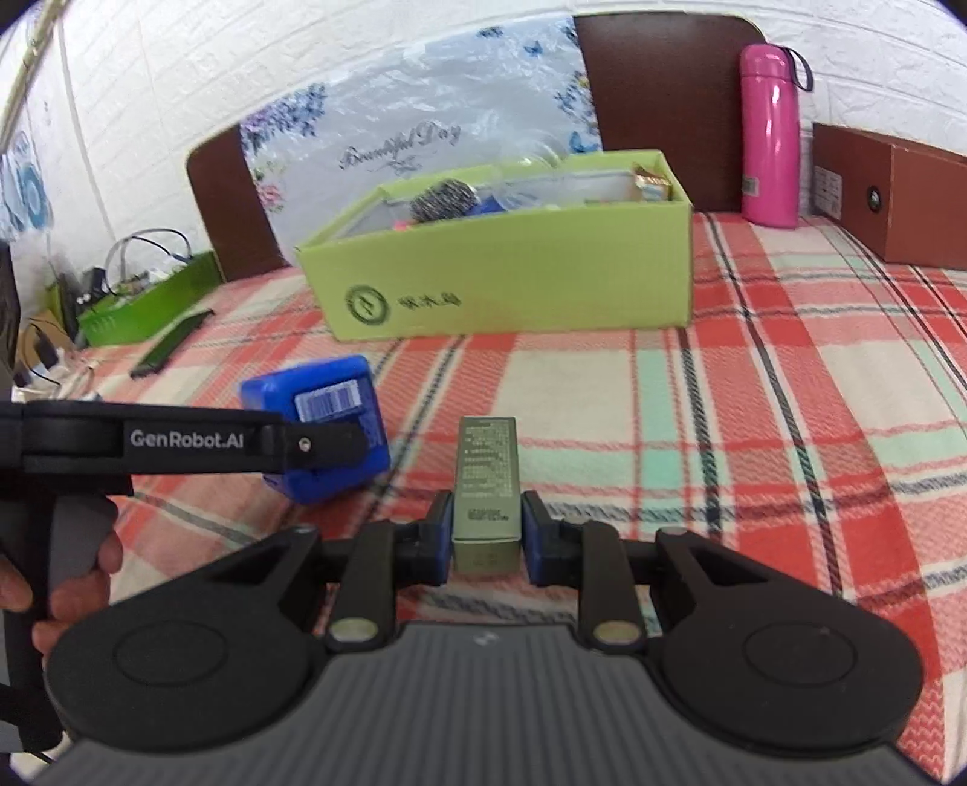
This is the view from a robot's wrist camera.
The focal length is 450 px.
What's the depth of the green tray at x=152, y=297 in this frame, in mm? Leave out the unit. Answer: 567
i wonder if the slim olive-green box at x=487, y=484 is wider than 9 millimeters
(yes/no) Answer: yes
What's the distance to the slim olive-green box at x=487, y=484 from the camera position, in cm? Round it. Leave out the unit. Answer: 14
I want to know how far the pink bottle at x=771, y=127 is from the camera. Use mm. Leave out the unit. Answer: 315
